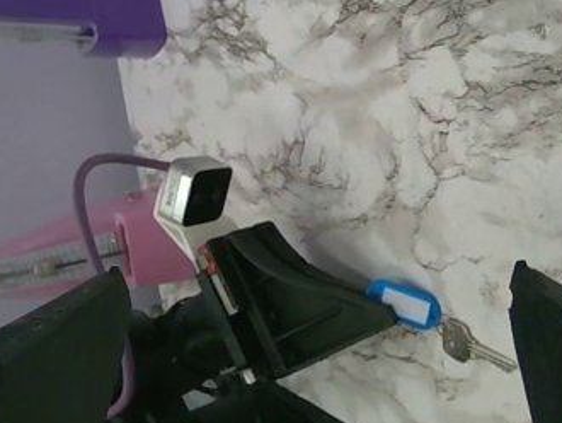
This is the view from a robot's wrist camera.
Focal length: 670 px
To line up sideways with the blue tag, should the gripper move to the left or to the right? Right
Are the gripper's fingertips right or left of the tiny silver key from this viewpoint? Left
